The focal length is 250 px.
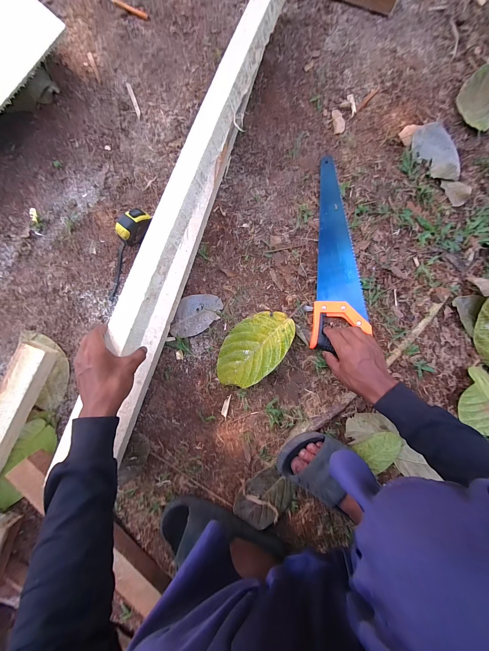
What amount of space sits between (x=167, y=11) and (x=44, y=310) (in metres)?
0.79

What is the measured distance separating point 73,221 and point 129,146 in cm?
21.9

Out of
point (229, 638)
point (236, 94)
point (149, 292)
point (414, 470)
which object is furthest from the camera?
point (414, 470)

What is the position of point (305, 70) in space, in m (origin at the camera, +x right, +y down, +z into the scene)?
(0.144, -0.599, 0.578)

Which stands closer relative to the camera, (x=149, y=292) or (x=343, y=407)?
(x=149, y=292)

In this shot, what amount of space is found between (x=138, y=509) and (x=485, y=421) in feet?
2.56

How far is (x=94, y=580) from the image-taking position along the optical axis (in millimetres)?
282

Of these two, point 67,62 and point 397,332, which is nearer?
point 397,332

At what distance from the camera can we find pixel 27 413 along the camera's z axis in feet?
1.63

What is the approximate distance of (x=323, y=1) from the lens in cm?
59.1

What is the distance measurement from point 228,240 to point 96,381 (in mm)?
384

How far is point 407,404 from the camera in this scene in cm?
37.9

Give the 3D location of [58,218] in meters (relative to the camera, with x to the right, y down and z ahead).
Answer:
(-0.432, -0.248, 0.572)

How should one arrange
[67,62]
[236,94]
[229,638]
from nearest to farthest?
1. [229,638]
2. [236,94]
3. [67,62]

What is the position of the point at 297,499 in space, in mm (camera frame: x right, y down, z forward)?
(112, 370, 522)

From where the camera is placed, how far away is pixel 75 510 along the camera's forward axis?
291 mm

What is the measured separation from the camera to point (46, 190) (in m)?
0.58

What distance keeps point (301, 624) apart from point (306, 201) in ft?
2.16

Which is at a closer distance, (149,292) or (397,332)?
(149,292)

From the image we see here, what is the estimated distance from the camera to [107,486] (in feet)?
1.08

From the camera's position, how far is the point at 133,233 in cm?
51.3

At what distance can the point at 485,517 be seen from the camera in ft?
0.49

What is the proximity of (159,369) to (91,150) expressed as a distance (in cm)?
54.0
